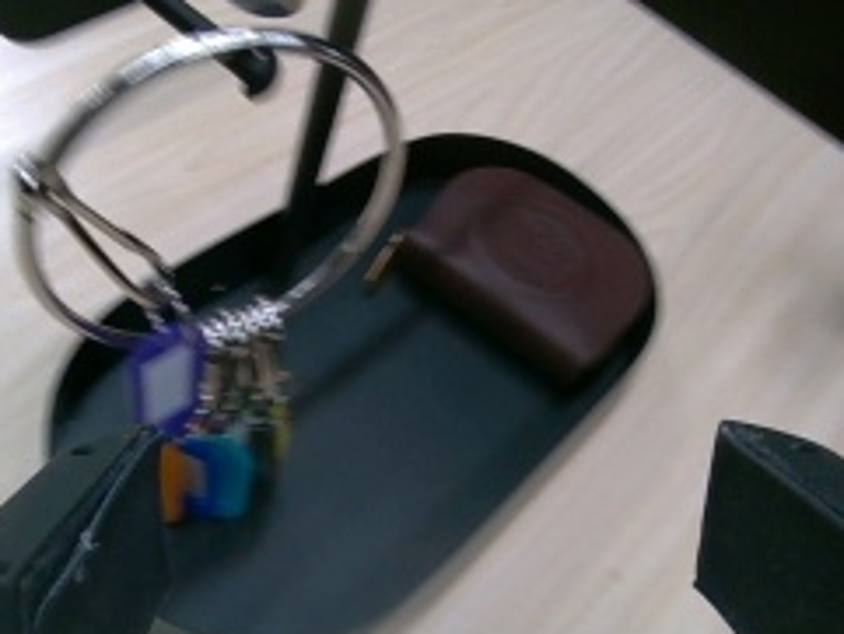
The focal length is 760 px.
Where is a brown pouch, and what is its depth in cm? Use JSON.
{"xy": [513, 253], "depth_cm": 34.3}
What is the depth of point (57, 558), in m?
0.07
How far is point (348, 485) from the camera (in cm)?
29.8
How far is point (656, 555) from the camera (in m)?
0.31
